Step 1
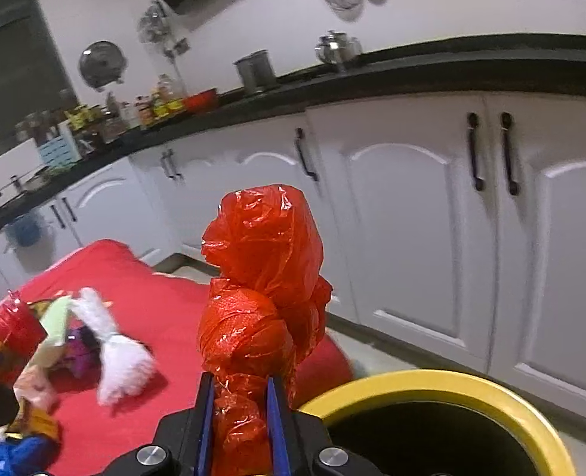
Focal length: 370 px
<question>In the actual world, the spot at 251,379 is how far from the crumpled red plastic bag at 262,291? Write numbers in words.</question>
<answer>three centimetres</answer>
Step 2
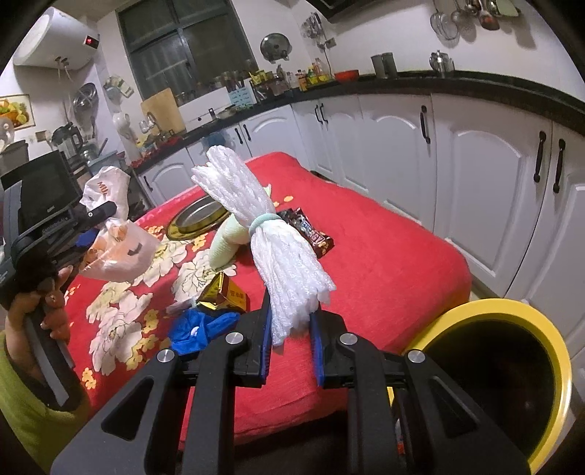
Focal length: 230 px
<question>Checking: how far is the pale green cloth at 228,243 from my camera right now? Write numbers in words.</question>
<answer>twenty-nine centimetres</answer>
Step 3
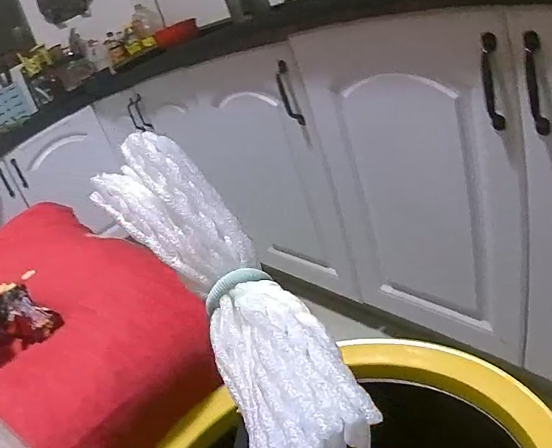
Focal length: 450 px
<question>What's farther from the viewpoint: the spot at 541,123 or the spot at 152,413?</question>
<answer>the spot at 541,123</answer>
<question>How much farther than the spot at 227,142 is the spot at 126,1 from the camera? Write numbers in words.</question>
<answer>one hundred four centimetres</answer>
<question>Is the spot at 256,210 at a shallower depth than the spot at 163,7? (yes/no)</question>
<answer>yes</answer>
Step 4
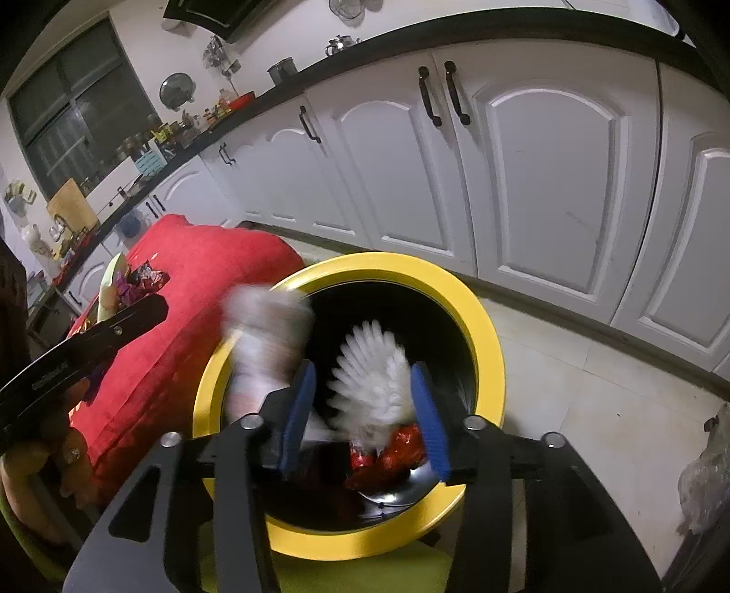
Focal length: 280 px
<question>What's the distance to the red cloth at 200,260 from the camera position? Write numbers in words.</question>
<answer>thirty centimetres</answer>
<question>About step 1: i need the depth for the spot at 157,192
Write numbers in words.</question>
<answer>one hundred fifty-nine centimetres</answer>
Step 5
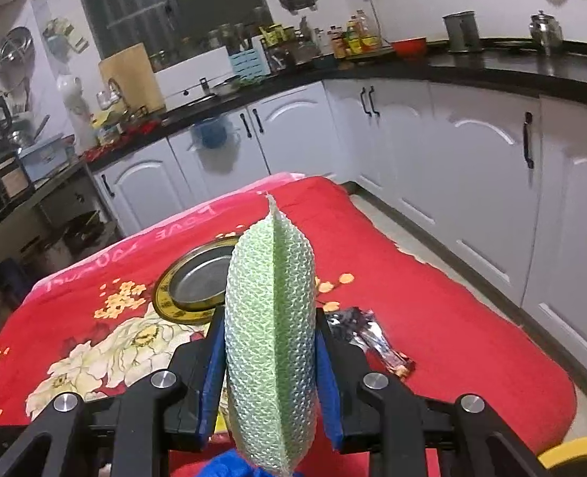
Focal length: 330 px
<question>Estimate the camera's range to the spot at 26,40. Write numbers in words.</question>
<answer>one hundred seven centimetres</answer>
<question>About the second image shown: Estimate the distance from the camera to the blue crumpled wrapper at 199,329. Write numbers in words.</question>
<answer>nineteen centimetres</answer>
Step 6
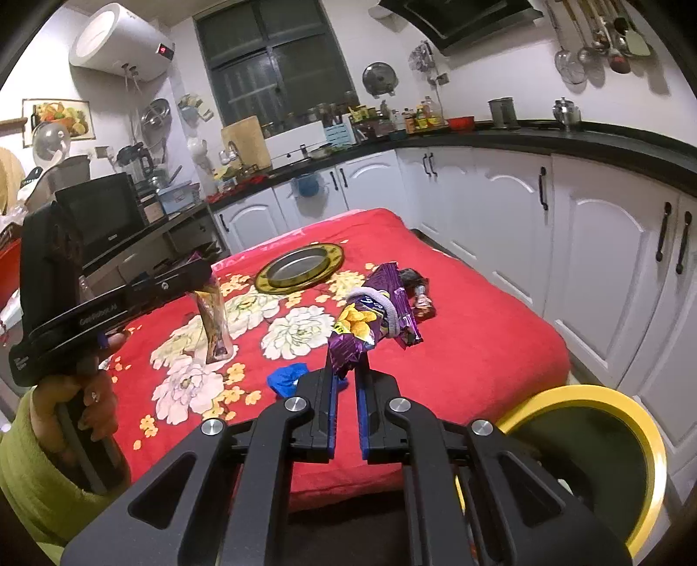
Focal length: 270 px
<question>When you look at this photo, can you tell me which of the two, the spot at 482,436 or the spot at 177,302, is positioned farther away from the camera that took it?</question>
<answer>the spot at 177,302</answer>
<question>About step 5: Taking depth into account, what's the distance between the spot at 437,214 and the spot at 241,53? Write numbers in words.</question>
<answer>one hundred fifty-four centimetres</answer>
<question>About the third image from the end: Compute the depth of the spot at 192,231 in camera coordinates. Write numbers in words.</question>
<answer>thirty-nine centimetres</answer>
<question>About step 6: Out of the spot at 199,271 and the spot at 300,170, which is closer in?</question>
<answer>the spot at 199,271</answer>
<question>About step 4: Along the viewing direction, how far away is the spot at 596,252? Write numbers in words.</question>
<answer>forty centimetres</answer>
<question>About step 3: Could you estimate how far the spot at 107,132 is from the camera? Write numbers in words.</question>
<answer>one hundred sixty-nine centimetres</answer>
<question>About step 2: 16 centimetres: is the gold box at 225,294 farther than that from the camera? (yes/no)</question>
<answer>yes</answer>
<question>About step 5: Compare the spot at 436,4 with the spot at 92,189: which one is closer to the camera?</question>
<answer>the spot at 436,4</answer>
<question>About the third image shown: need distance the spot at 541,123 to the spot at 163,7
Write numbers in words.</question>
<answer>one hundred ninety centimetres</answer>
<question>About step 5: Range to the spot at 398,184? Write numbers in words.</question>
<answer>one hundred twenty-nine centimetres</answer>
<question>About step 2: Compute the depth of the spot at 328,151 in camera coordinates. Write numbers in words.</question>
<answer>one hundred thirty-three centimetres</answer>
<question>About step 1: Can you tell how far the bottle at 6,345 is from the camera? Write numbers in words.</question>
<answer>eleven centimetres</answer>
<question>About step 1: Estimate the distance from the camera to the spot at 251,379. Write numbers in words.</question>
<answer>eleven centimetres</answer>
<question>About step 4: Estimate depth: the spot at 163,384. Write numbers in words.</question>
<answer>twenty-two centimetres</answer>
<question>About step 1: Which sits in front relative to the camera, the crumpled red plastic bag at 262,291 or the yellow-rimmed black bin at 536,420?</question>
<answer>the crumpled red plastic bag</answer>
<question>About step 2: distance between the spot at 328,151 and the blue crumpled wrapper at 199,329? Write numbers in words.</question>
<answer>one hundred thirty-five centimetres</answer>
